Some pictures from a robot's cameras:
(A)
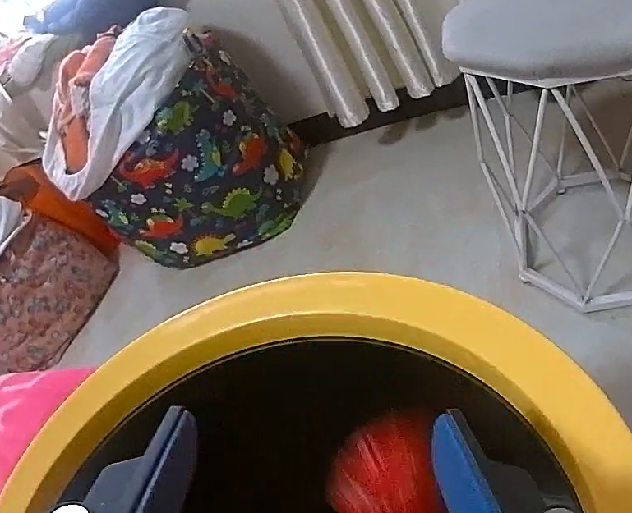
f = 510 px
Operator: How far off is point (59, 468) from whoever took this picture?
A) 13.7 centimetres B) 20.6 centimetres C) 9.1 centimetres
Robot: B
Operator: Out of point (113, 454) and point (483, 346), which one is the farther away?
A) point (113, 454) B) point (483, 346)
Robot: A
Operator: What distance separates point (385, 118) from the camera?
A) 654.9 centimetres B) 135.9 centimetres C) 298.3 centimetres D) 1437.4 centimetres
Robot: B
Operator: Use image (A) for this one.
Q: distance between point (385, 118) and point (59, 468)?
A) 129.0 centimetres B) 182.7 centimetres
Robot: A
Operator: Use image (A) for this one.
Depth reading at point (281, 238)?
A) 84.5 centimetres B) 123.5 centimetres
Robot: B
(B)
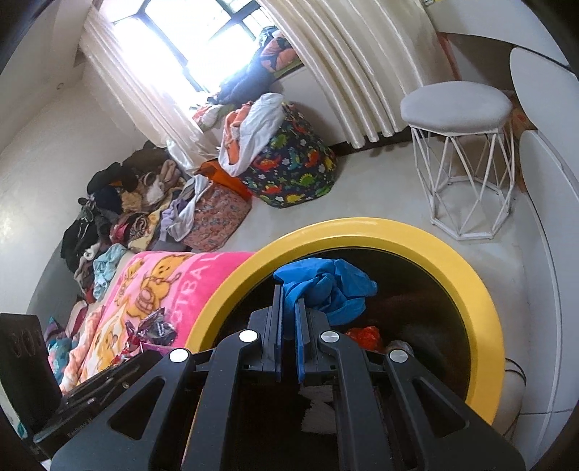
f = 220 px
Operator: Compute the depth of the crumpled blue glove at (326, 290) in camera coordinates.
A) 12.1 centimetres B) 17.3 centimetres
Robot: A
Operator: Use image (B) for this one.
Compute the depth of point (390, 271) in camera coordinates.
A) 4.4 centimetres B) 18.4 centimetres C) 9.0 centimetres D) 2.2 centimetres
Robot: B
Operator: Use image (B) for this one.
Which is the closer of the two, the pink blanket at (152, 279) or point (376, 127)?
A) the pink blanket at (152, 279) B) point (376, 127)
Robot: A
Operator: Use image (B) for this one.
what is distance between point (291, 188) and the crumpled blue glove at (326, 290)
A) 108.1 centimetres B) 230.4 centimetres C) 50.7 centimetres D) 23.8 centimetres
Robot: A
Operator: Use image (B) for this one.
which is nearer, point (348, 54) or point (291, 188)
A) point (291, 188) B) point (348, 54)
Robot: B
